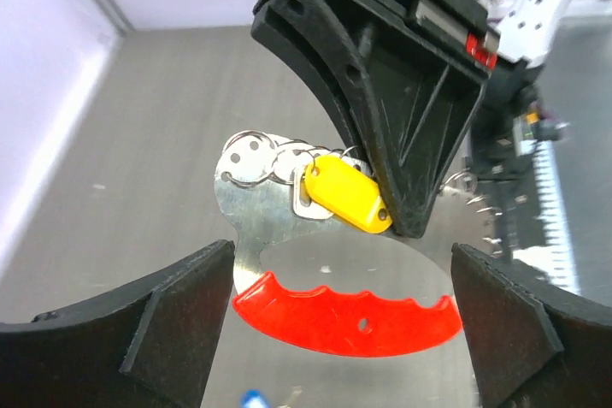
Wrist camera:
Find: distance between gripper tips and the yellow key @ (339, 187).
A) 52 millimeters
B) 28 millimeters
-> B
